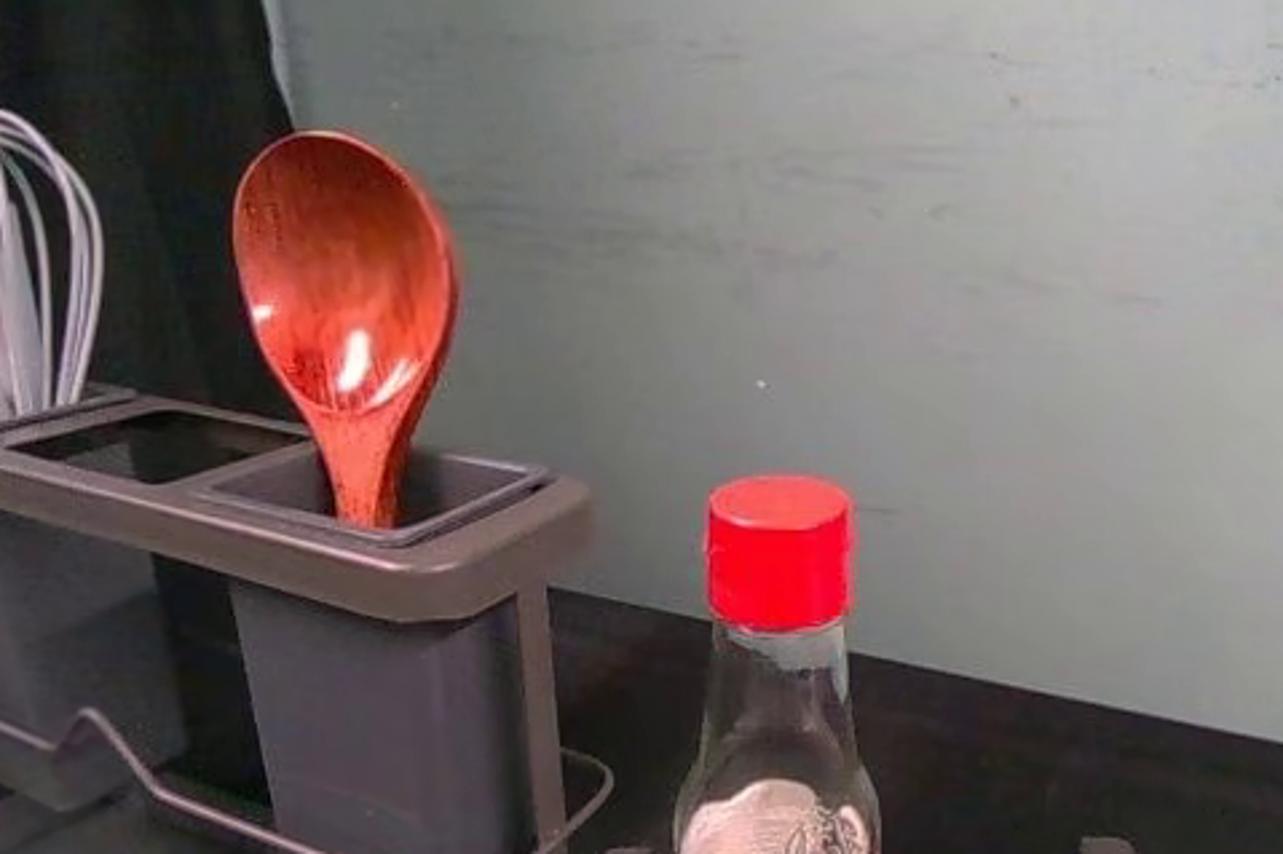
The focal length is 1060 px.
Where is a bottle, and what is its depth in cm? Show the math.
Location: (783, 836)
Endpoints: (679, 802), (875, 794)
Apparent size = sqrt((875 - 679)^2 + (802 - 794)^2) = 196 px
Actual size: about 4.2 cm
Distance = focal length * actual size / apparent size = 1060 * 4.2 / 196 = 22.7 cm
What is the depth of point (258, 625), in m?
0.24
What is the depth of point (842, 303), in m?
0.77
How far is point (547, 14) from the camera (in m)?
0.78
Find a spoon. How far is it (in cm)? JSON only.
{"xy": [346, 317], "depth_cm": 26.2}
